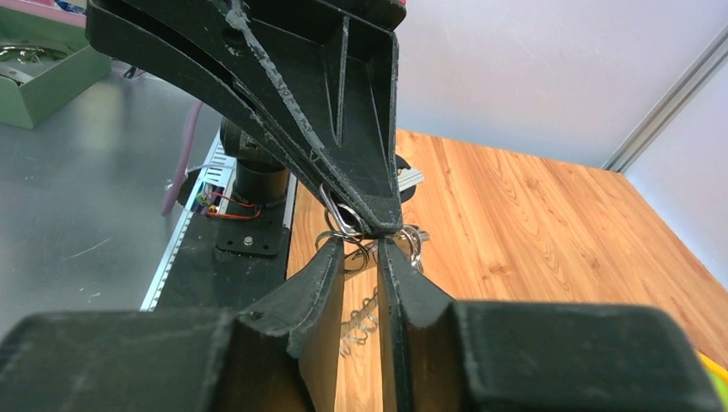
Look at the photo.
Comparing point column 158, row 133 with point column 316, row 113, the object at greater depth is point column 158, row 133.
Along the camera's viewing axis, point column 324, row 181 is 12.9 cm out.
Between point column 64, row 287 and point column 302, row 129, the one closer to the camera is point column 302, row 129.
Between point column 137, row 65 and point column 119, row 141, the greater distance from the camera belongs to point column 119, row 141.
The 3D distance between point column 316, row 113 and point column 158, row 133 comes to 49.1 cm.
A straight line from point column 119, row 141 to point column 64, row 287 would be 23.1 cm long.
